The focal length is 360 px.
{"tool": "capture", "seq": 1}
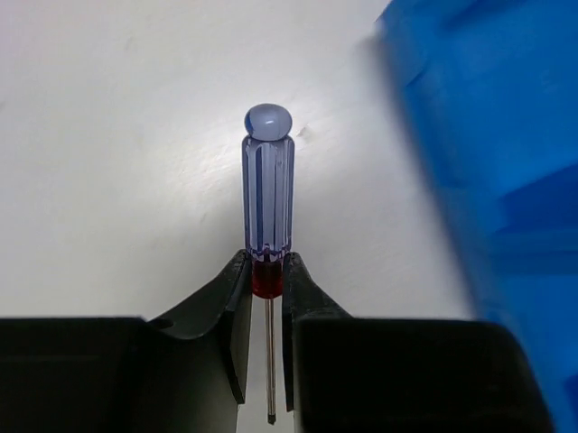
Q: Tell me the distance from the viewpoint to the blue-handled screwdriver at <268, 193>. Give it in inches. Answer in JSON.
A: {"answer_in": 4.8}
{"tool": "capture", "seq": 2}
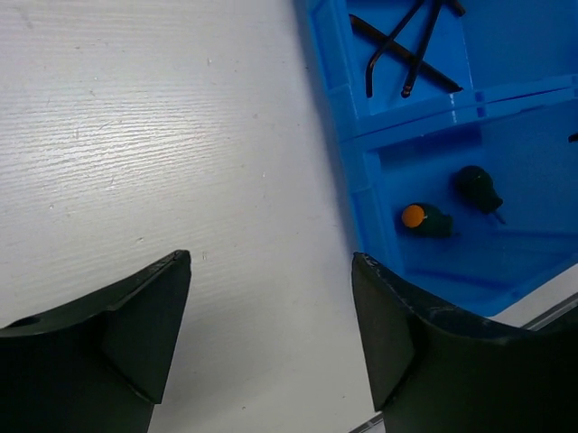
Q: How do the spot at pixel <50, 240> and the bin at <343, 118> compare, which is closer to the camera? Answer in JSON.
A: {"answer": "spot at pixel <50, 240>"}
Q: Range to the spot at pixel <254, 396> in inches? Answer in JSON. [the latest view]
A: {"answer_in": 11.5}
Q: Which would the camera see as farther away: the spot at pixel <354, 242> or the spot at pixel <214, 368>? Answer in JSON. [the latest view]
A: {"answer": "spot at pixel <354, 242>"}
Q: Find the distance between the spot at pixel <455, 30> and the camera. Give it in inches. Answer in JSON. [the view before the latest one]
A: {"answer_in": 9.1}
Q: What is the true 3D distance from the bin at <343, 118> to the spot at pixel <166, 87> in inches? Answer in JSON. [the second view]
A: {"answer_in": 5.5}
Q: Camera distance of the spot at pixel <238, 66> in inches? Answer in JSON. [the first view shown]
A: {"answer_in": 9.0}
